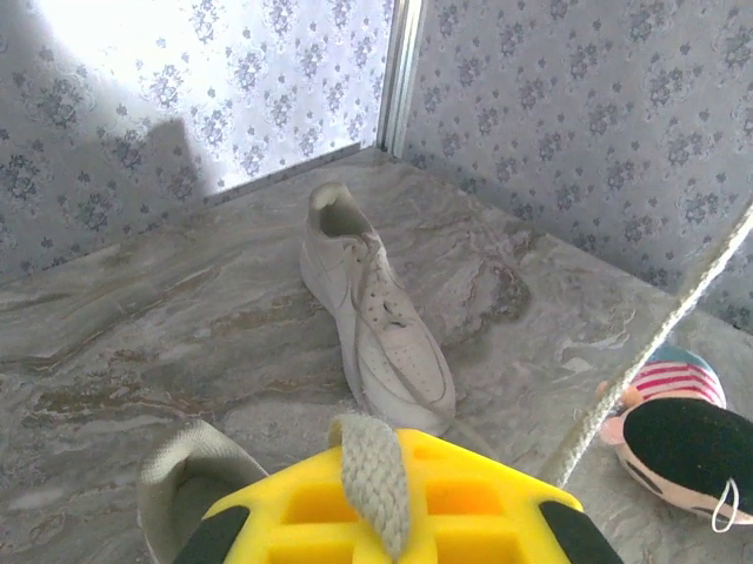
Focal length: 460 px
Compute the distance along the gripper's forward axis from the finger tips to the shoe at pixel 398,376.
24.6 cm
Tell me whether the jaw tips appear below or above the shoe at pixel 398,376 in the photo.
below
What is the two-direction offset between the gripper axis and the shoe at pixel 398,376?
right: 0.9 cm / down: 16.5 cm
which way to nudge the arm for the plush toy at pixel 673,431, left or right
right
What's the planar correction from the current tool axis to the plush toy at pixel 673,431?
right: 23.0 cm / down: 19.4 cm
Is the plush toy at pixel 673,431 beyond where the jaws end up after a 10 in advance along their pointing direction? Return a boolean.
false
